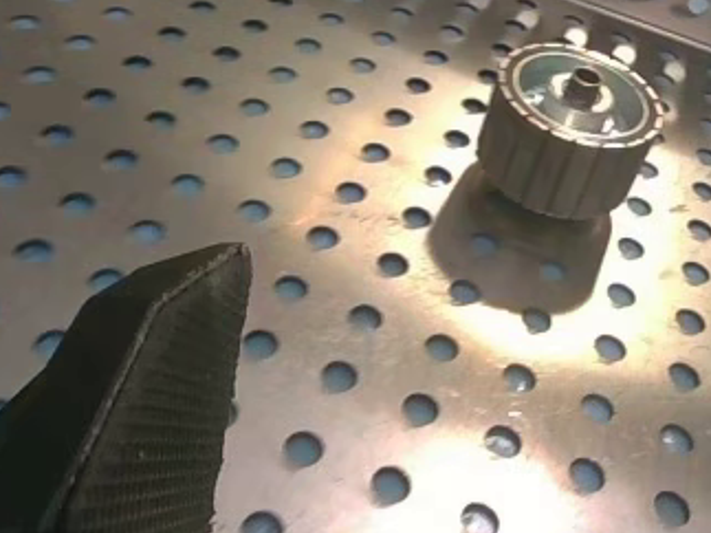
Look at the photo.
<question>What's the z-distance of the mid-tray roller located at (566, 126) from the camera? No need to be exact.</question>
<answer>18 cm or so.</answer>
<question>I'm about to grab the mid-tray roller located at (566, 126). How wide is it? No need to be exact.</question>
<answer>It measures about 3 cm.</answer>
